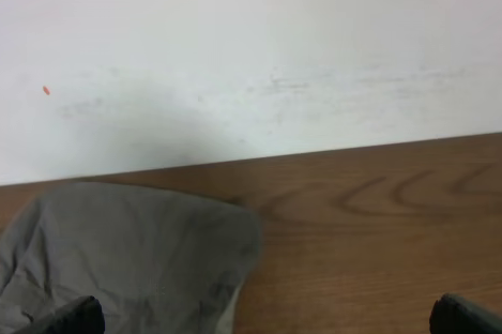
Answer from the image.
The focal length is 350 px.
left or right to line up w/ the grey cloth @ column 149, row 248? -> Should be left.
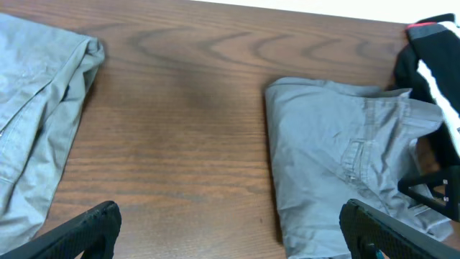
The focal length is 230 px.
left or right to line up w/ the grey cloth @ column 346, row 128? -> Should be right.
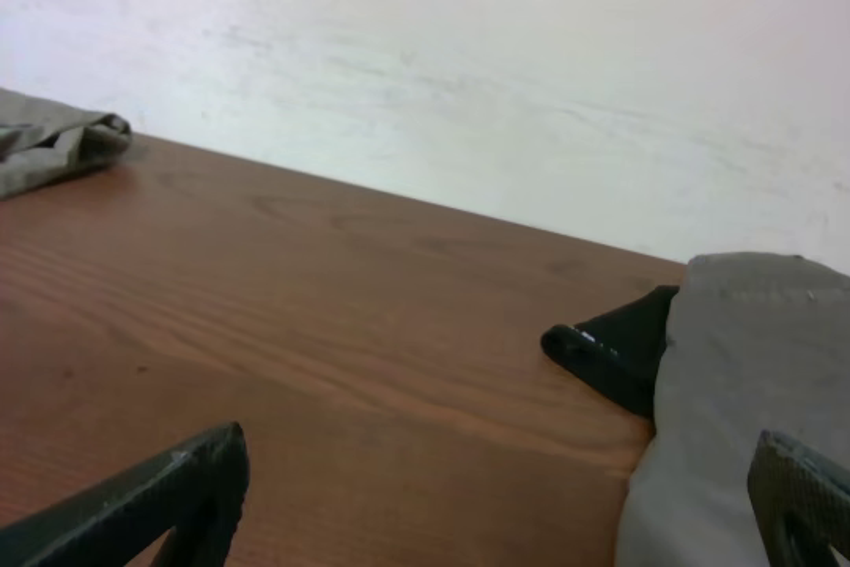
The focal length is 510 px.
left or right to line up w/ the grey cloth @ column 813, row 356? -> Should be right.
